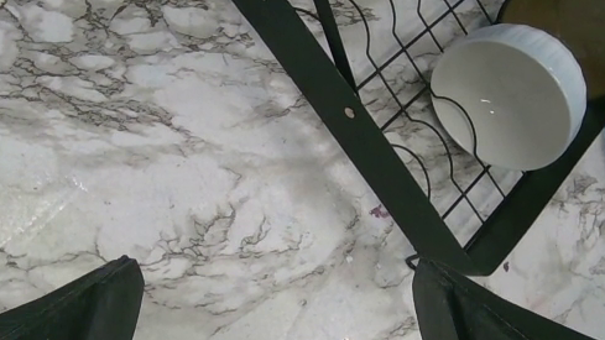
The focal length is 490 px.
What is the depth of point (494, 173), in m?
0.462
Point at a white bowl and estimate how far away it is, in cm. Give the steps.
Pixel: (512, 76)
Endpoints: (447, 51), (574, 137)
Size in pixels = sqrt((574 - 447)**2 + (137 - 51)**2) = 153 px
Real size ~ 11.2 cm
Depth = focal length * real size / size in pixels = 490 * 11.2 / 153 = 35.9 cm
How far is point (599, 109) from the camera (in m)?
0.447
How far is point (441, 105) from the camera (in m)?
0.422
